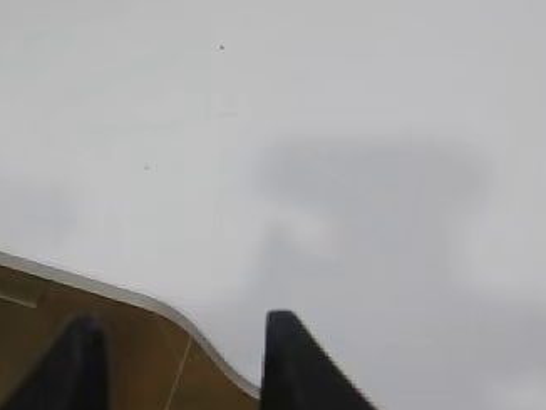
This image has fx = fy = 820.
**Question:** In three-dimensional space, how far apart are pixel (402, 320) and pixel (25, 392), in millimeters? Just the number.
**Answer:** 289

**Question:** closer one? pixel (513, 111) / pixel (25, 392)
**Answer:** pixel (25, 392)

**Question:** What's the distance to pixel (402, 320) from the camera position, in millimeters? Just the number.
**Answer:** 367

**Question:** Which is further into the scene, pixel (67, 67) or pixel (114, 278)?
**Answer:** pixel (67, 67)

